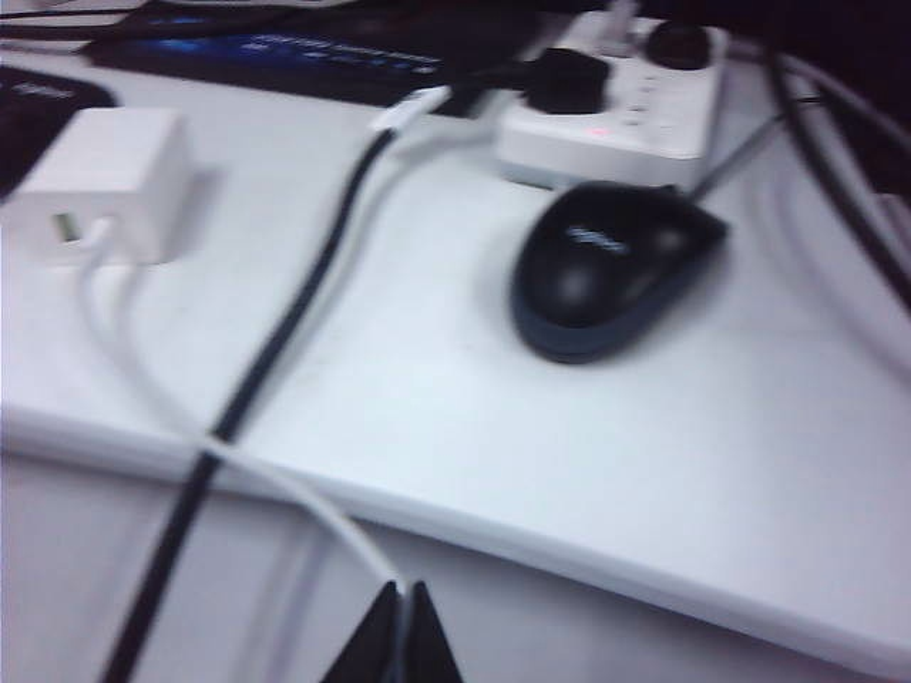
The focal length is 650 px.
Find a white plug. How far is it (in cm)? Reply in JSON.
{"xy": [118, 170], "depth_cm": 23.9}
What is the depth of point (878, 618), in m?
0.17
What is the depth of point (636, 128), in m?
0.30
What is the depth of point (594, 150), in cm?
28.9
